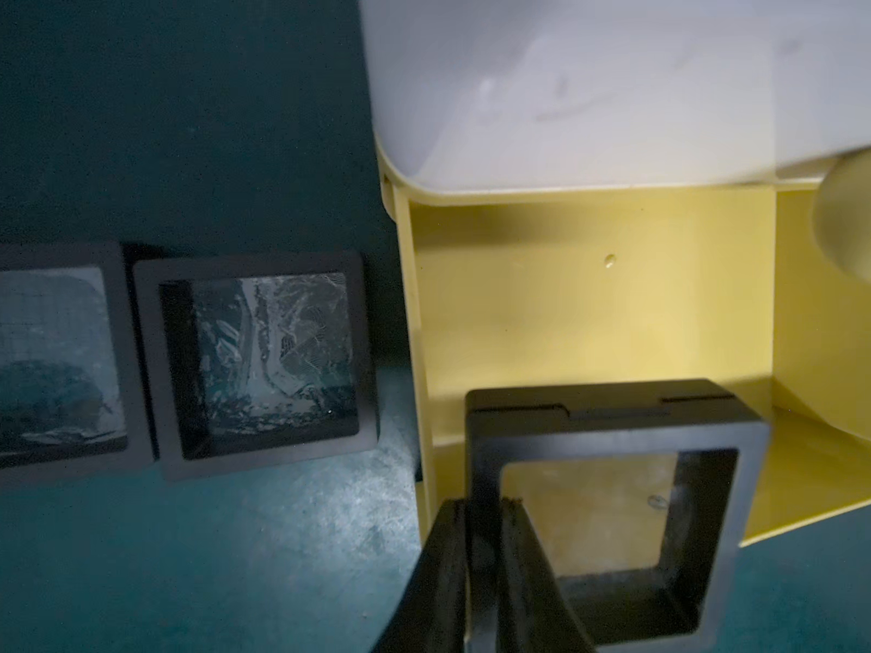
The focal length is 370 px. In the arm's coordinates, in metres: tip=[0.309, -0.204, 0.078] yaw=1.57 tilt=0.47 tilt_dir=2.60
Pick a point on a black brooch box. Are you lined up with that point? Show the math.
Black brooch box: at (618, 429)
Spot straight below the gripper: (486, 525)
Error right in the image ≈ 0.024 m
Error up in the image ≈ 0.029 m
Image right, in the arm's axes = (cos(yaw), sin(yaw)) = (cos(1.57), sin(1.57)) = (0.001, 1.000)
Image up, in the arm's axes = (-sin(yaw), cos(yaw)) = (-1.000, 0.001)
Move = error right · image right + error up · image up = 0.024 · (0.001, 1.000) + 0.029 · (-1.000, 0.001) = (-0.029, 0.024) m
Target = tip + move = (0.309, -0.204) + (-0.029, 0.024) = (0.280, -0.180) m
Distance to move = √((-0.029)² + 0.024²) = 0.038 m
Lined up (within 0.02 m)? 0.038 ≥ 0.02, so no
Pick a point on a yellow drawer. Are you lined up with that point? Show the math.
Yellow drawer: at (590, 294)
Spot straight below the gripper: (486, 525)
Error right in the image ≈ 0.066 m
Error up in the image ≈ 0.056 m
Image right, in the arm's axes = (cos(yaw), sin(yaw)) = (cos(1.57), sin(1.57)) = (0.001, 1.000)
Image up, in the arm's axes = (-sin(yaw), cos(yaw)) = (-1.000, 0.001)
Move = error right · image right + error up · image up = 0.066 · (0.001, 1.000) + 0.056 · (-1.000, 0.001) = (-0.056, 0.066) m
Target = tip + move = (0.309, -0.204) + (-0.056, 0.066) = (0.253, -0.138) m
Distance to move = √((-0.056)² + 0.066²) = 0.087 m
Lined up (within 0.02 m)? 0.087 ≥ 0.02, so no
